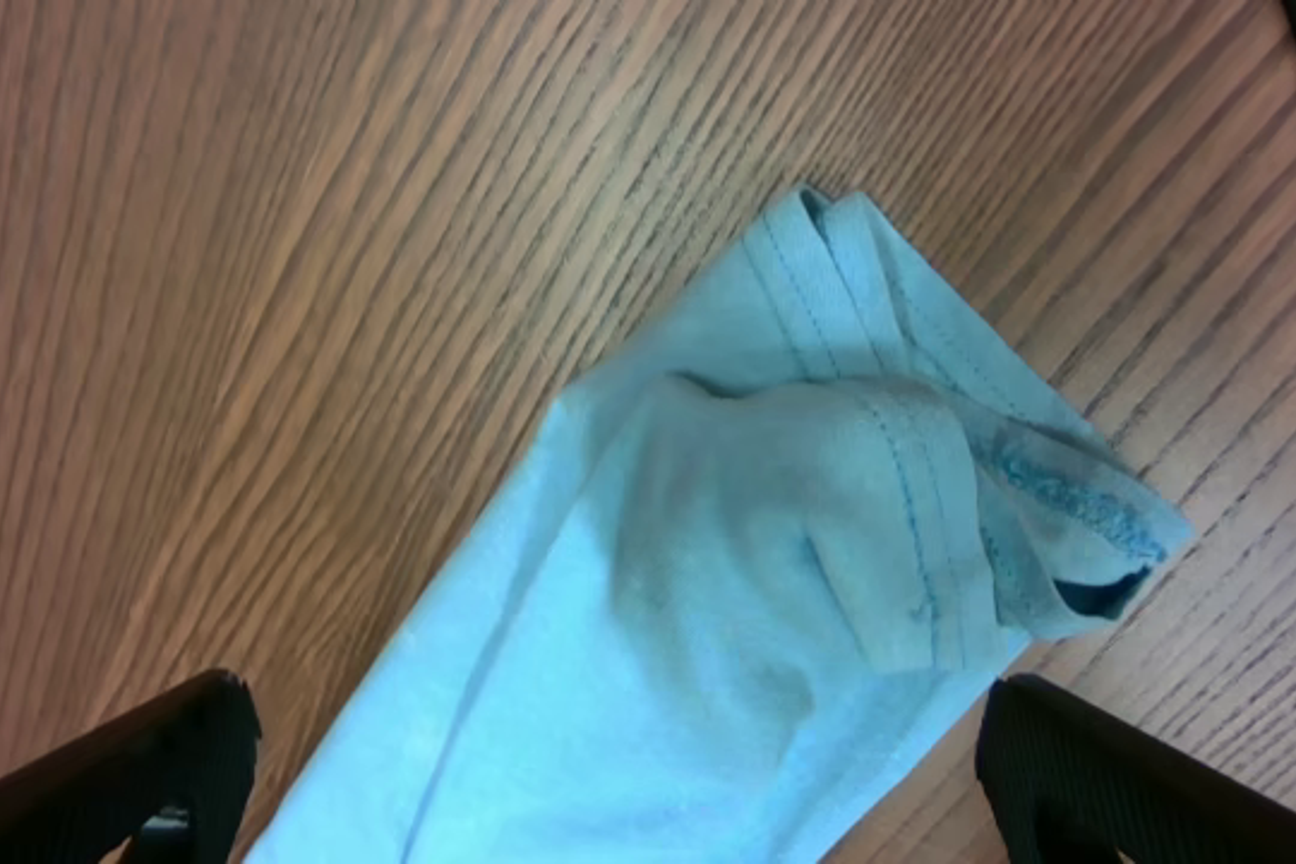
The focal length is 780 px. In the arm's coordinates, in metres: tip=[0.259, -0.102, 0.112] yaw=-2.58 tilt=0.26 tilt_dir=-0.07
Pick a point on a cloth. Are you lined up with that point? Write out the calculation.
Cloth: pixel (812, 507)
Where the gripper would land: (694, 493)
Error right in the picture ≈ 0.024 m
Error up in the picture ≈ 0.001 m
Picture right, in the arm's axes = (cos(yaw), sin(yaw)) = (cos(-2.58), sin(-2.58)) = (-0.846, -0.533)
Picture up, in the arm's axes = (-sin(yaw), cos(yaw)) = (0.533, -0.846)
Move = error right * picture right + error up * picture up = 0.024 * (-0.846, -0.533) + 0.001 * (0.533, -0.846) = (-0.020, -0.014) m
Goal = tip + move = (0.259, -0.102) + (-0.020, -0.014) = (0.239, -0.116) m
Distance to move = sqrt((-0.020)^2 + (-0.014)^2) = 0.024 m
Lined up (within 0.02 m)? 0.024 >= 0.02, so no
